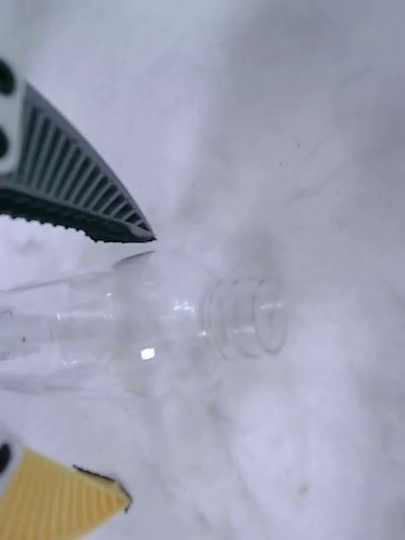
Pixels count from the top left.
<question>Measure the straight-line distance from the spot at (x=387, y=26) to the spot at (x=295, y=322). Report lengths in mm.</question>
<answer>About 86 millimetres apart.</answer>
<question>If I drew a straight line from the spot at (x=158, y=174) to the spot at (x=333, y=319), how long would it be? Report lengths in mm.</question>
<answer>84 millimetres or so.</answer>
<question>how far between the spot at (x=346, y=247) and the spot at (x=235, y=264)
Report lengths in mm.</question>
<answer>~35 millimetres</answer>
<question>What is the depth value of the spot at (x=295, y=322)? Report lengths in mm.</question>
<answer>About 114 millimetres.</answer>
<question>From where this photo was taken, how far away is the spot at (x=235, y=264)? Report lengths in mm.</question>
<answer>Somewhere near 126 millimetres.</answer>
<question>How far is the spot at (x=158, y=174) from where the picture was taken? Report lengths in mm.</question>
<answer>Depth: 147 millimetres.</answer>
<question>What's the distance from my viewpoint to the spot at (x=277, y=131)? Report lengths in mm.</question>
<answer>120 millimetres.</answer>
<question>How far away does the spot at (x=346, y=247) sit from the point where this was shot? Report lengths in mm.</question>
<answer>Close to 107 millimetres.</answer>
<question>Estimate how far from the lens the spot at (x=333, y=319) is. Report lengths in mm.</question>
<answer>About 108 millimetres from the camera.</answer>
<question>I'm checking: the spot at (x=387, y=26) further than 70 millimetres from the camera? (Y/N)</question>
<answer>Y</answer>
